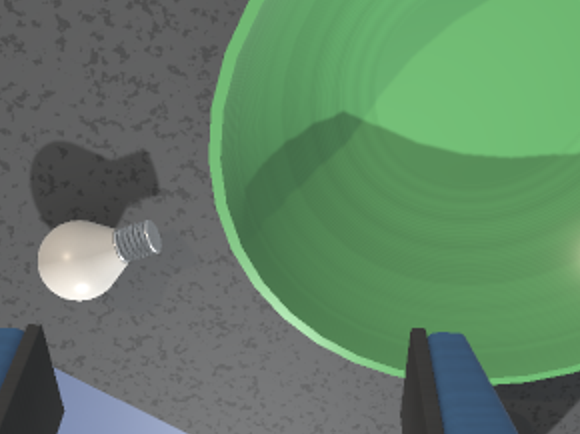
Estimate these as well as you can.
Is the bowl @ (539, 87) to the gripper's left or to its right? Right.
What is the lateral distance, with direction, from the gripper tips to the bulb? 2.3 inches left.
What's the approach-axis offset to the bulb from the fingertips? 4.6 inches.
